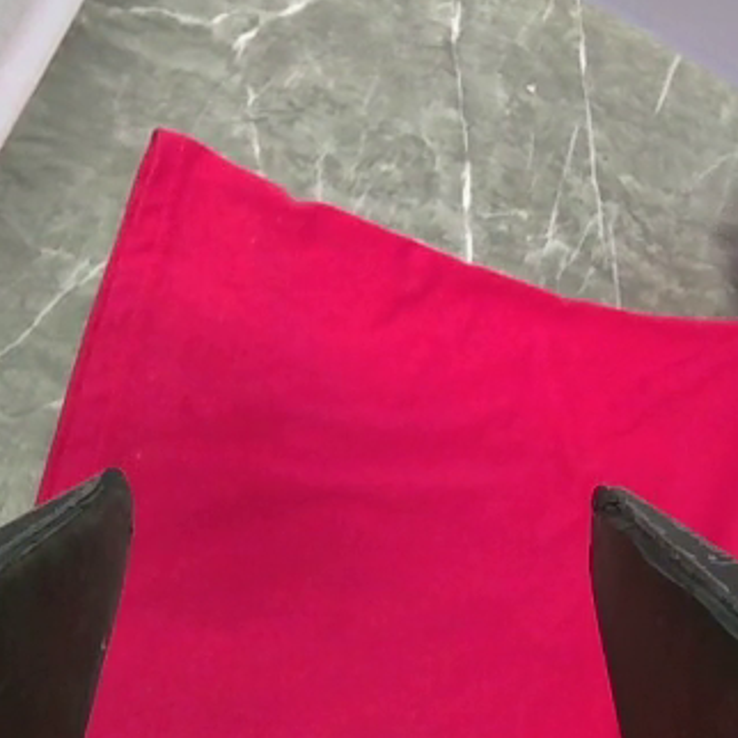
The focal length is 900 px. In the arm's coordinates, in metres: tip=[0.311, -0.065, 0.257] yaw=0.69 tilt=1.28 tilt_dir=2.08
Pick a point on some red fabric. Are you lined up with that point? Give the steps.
Red fabric: pixel (354, 734)
Where the gripper would land, going straight down: (68, 622)
Offset right in the picture ≈ 0.126 m
Offset up in the picture ≈ -0.041 m
Picture right, in the arm's axes = (cos(yaw), sin(yaw)) = (cos(0.69), sin(0.69)) = (0.771, 0.637)
Picture up, in the arm's axes = (-sin(yaw), cos(yaw)) = (-0.637, 0.771)
Move = offset right × picture right + offset up × picture up = 0.126 × (0.771, 0.637) + (-0.041) × (-0.637, 0.771) = (0.123, 0.049) m
New position = tip + move = (0.311, -0.065) + (0.123, 0.049) = (0.434, -0.016) m
Distance to move = √(0.123² + 0.049²) = 0.132 m
Lined up (within 0.02 m)? 0.132 ≥ 0.02, so no
